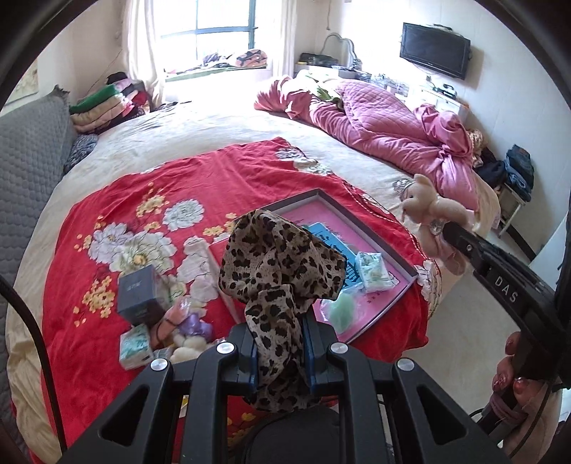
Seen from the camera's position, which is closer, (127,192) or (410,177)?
(127,192)

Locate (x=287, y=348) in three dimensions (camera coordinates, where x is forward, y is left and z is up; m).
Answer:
(0.086, -0.002, -0.042)

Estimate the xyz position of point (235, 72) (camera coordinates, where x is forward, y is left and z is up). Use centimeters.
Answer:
(215.0, 63.6, 234.9)

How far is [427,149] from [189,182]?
0.874 meters

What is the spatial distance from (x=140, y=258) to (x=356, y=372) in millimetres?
461

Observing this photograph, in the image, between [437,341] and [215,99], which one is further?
[215,99]

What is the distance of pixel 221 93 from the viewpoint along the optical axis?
225.6 cm

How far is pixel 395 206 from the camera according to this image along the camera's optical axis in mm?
536

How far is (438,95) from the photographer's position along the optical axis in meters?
1.198

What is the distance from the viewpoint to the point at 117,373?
235mm

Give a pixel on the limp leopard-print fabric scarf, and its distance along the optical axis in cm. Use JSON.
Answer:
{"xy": [282, 264], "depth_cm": 10.8}

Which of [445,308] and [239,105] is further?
[239,105]

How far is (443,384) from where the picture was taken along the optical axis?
2.031 feet

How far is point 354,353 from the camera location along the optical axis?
0.245 ft

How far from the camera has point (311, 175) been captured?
0.563 m

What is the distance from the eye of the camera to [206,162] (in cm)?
63.6

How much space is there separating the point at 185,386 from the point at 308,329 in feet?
0.190

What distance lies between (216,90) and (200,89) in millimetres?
210
